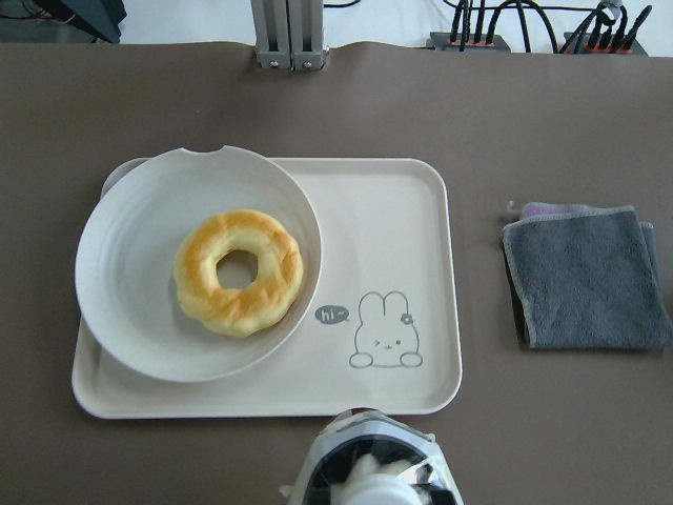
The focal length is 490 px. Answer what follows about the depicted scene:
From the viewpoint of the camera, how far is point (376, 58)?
0.494m

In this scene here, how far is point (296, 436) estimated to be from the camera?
37.9 cm

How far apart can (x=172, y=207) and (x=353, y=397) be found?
8.92 inches

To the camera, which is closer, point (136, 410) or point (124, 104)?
point (136, 410)

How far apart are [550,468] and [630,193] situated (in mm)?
260

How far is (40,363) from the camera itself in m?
0.392

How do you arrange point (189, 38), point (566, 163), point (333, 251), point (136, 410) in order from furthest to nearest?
point (189, 38) → point (566, 163) → point (333, 251) → point (136, 410)

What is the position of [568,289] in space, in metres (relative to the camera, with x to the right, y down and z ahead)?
(0.196, 0.033, 0.414)

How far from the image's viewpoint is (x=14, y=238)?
42.6 centimetres

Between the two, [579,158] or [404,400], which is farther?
[579,158]

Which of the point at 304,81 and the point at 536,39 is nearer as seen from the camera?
the point at 304,81

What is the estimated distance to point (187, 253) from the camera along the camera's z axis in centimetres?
39.1

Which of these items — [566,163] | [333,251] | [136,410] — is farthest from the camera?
[566,163]

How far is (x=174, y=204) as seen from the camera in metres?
0.433

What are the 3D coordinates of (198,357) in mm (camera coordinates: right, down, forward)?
(-112, 85, 390)

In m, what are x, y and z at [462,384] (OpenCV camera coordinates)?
(0.101, 0.109, 0.395)

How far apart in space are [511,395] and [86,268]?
0.359 metres

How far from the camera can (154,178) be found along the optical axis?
0.424 meters

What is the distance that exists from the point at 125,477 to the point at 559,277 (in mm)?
385

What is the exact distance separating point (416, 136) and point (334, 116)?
3.21 inches

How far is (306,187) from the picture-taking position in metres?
0.446

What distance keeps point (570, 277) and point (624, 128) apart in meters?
0.174

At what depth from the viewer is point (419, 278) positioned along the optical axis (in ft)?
1.381
